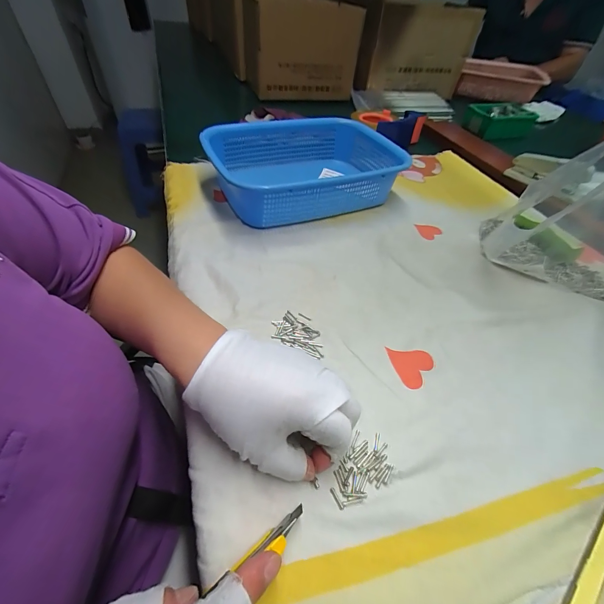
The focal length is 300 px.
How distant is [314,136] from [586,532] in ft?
1.992

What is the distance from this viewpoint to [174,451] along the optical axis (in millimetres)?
358

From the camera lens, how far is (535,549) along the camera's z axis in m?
0.208

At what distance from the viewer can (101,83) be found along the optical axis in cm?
205.3

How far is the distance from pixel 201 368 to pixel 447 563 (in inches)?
8.04

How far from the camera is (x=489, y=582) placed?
0.194 m

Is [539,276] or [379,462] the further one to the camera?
[539,276]

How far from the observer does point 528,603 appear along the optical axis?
190 mm

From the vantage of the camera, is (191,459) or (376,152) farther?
(376,152)

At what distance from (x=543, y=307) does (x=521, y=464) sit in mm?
211

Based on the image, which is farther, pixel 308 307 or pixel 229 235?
pixel 229 235

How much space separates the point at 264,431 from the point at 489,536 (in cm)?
17.3

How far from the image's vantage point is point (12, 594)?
0.474 ft

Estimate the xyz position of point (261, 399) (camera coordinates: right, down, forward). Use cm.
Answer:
(-2.5, 6.2, 19.3)

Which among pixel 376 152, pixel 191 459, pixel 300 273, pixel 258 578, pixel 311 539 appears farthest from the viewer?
pixel 376 152

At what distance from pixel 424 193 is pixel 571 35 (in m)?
1.300

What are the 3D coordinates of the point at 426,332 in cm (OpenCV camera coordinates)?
(13.5, 3.3, 32.9)

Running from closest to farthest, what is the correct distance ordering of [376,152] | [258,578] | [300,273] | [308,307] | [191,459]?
[258,578] < [191,459] < [308,307] < [300,273] < [376,152]

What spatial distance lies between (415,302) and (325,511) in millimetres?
237

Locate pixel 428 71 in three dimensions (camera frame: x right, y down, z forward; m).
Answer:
(0.368, -0.671, 0.888)

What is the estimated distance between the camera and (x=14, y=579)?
14.6cm

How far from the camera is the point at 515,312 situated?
357 millimetres

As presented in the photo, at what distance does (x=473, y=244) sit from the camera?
0.450 metres
